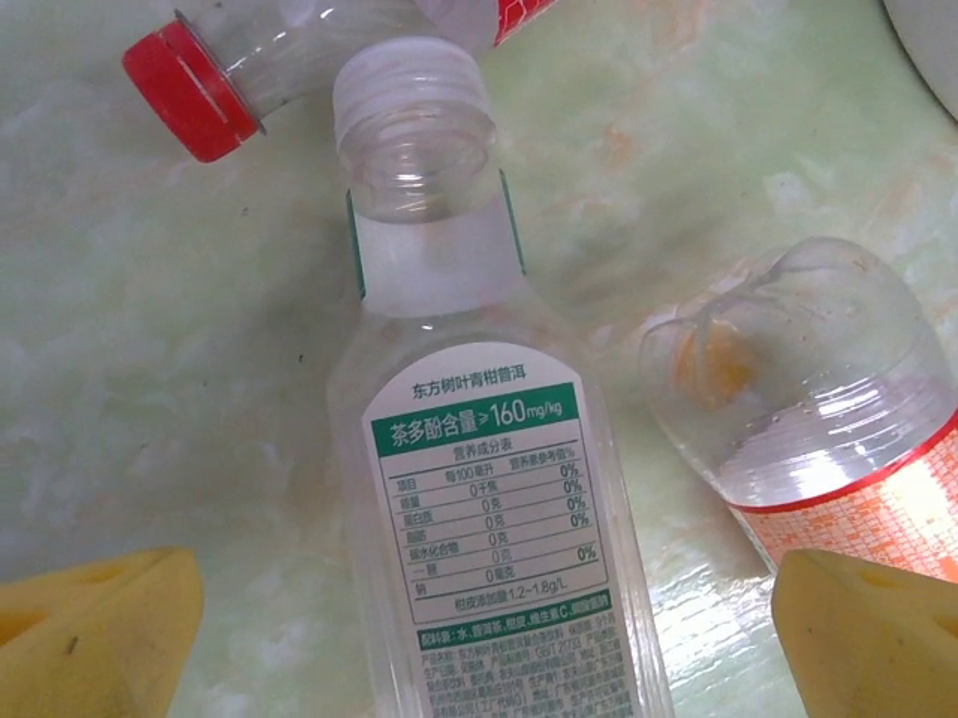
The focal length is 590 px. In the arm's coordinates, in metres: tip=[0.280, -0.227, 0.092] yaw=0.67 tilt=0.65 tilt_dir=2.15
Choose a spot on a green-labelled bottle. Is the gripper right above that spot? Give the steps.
Green-labelled bottle: at (479, 448)
Where the gripper would land: (481, 528)
Gap right in the image ≈ -0.001 m
Gap up in the image ≈ 0.015 m
Image right, in the arm's axes = (cos(yaw), sin(yaw)) = (cos(0.67), sin(0.67)) = (0.784, 0.621)
Image up, in the arm's axes = (-sin(yaw), cos(yaw)) = (-0.621, 0.784)
Move = gap right · image right + gap up · image up = -0.001 · (0.784, 0.621) + 0.015 · (-0.621, 0.784) = (-0.010, 0.011) m
New position = tip + move = (0.280, -0.227) + (-0.010, 0.011) = (0.270, -0.216) m
Distance to move = √((-0.010)² + 0.011²) = 0.015 m
Lined up (within 0.02 m)? 0.015 < 0.02, so yes
